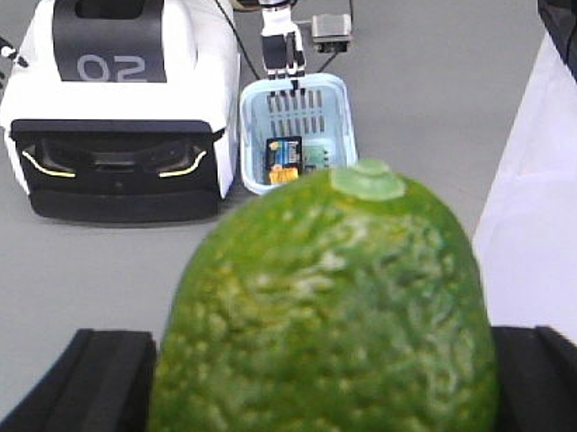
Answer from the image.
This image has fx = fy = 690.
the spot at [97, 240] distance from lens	5 feet
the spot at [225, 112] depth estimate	5 feet
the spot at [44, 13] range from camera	5 feet
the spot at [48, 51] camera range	5 feet
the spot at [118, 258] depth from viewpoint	5 feet
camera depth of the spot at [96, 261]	5 feet
